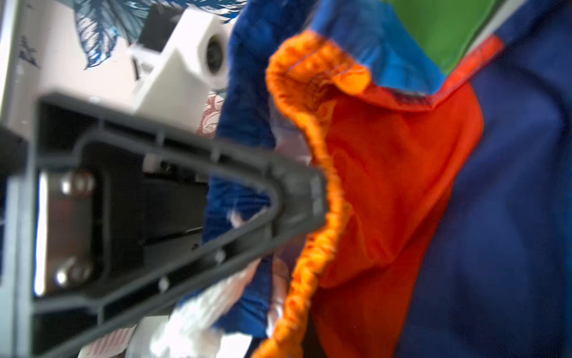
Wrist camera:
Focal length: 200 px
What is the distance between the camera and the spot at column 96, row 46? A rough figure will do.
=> Roughly 39 centimeters.
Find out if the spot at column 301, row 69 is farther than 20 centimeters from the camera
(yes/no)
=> No.
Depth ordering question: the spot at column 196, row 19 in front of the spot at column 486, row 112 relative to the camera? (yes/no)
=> No.
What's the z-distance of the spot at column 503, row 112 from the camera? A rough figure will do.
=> Roughly 7 centimeters.
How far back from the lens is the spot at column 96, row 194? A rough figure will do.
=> Roughly 6 centimeters.
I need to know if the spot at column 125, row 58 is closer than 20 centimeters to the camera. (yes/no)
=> No.
